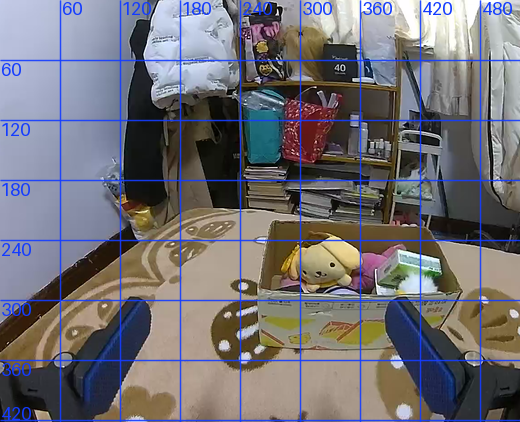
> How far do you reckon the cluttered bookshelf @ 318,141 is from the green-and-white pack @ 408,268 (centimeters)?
About 86.3 cm.
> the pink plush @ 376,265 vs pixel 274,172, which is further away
Pixel 274,172.
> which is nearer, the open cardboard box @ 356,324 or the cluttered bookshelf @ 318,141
The open cardboard box.
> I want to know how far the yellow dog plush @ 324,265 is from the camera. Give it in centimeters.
About 35.4 cm.
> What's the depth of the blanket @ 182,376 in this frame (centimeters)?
About 29.3 cm.
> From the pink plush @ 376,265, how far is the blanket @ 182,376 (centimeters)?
About 29.8 cm.
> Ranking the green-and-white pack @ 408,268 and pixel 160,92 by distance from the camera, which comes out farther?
Pixel 160,92.
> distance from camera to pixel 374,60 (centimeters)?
About 94.8 cm.
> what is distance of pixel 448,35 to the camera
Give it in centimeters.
About 85.5 cm.
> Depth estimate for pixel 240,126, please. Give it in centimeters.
About 119.0 cm.
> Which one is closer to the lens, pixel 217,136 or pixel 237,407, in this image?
Pixel 237,407.
